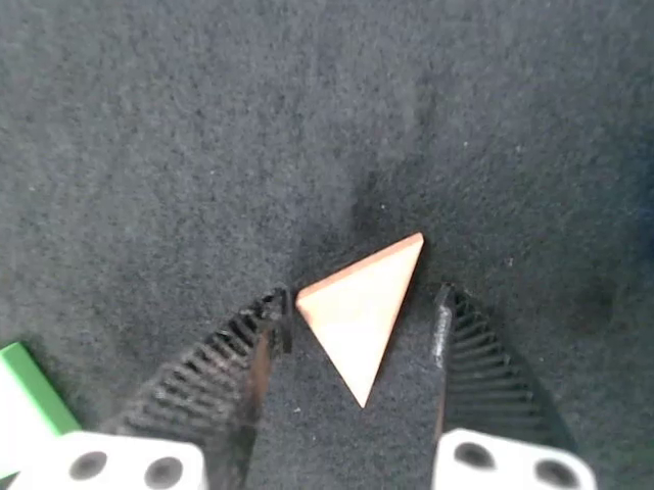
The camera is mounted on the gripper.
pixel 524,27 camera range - 10.0 cm
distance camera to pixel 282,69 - 10.8 cm
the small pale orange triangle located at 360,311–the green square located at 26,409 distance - 10.6 cm
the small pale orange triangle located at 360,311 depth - 12.1 cm
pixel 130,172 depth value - 12.1 cm
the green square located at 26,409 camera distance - 13.9 cm
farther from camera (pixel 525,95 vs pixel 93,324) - pixel 93,324
